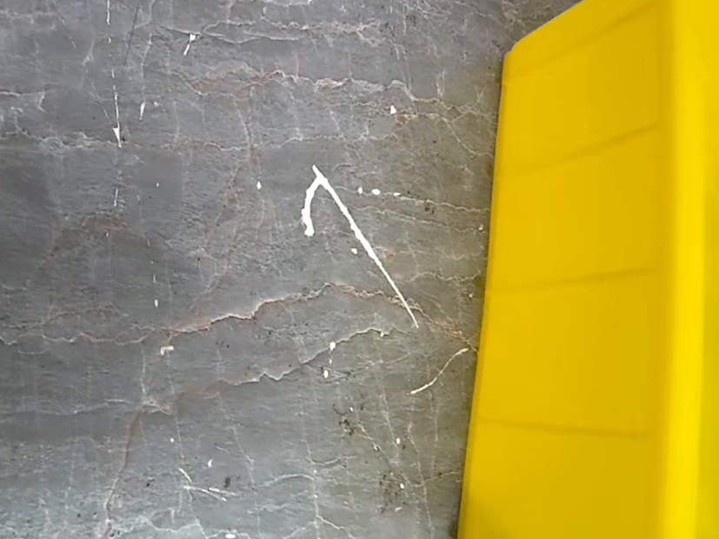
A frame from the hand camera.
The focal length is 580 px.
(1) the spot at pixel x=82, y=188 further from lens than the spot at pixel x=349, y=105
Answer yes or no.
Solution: No.
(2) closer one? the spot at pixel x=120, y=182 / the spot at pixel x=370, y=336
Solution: The spot at pixel x=120, y=182.
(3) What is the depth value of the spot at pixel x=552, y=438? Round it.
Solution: 8 in.
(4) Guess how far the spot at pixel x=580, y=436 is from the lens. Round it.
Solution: 8 in.
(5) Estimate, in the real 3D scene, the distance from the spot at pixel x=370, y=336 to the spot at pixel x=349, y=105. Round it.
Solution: 3 in.
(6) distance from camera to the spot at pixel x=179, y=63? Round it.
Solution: 8 in.
